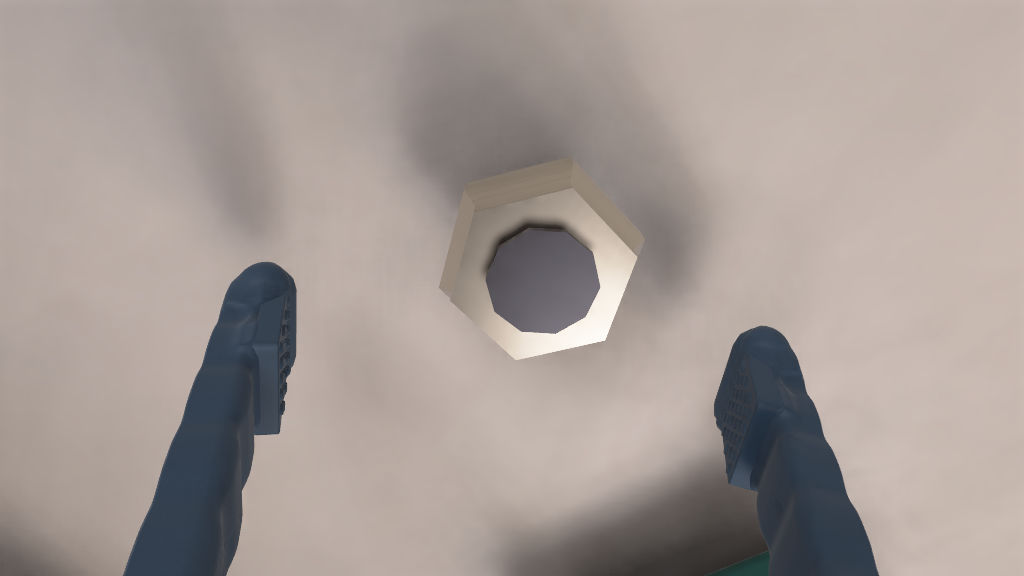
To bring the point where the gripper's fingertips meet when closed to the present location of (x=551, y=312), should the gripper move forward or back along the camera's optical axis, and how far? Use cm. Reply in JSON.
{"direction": "back", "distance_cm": 2.9}

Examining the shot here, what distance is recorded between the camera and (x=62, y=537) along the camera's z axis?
0.248m

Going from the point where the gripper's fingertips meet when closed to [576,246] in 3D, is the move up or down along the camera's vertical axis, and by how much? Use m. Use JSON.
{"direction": "up", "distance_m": 0.026}

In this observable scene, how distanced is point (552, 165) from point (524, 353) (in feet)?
0.160

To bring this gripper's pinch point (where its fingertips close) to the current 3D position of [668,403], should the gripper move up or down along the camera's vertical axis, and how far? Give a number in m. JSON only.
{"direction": "down", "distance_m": 0.028}

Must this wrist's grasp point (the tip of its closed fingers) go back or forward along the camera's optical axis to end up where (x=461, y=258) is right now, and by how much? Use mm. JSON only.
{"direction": "back", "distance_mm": 31}

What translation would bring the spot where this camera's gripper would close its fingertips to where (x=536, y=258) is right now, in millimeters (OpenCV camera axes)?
(5, -23, -34)

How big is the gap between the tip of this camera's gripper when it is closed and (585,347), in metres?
0.047

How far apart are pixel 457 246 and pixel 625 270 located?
4.3 centimetres

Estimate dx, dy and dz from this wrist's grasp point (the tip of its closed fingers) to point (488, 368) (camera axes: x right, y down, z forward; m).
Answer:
(-0.009, 0.014, 0.042)

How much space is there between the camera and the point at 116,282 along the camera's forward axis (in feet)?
0.668

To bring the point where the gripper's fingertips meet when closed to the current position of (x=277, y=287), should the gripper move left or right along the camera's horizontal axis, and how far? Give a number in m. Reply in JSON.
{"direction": "left", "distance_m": 0.062}

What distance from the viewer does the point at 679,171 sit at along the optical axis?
0.190 m

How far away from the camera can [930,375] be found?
22.0 cm

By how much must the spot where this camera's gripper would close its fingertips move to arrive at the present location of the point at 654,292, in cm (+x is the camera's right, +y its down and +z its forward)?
(4.9, -1.4, 3.0)

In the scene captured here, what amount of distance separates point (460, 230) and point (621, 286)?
0.043 m

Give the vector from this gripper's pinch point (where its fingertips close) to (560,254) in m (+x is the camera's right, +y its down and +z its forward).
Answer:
(0.011, -0.024, -0.035)

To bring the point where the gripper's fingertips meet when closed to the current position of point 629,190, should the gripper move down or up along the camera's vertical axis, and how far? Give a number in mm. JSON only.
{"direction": "up", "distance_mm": 48}

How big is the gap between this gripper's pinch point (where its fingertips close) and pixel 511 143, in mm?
62

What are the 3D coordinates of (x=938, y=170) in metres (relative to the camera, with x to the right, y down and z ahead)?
(0.137, -0.038, 0.190)
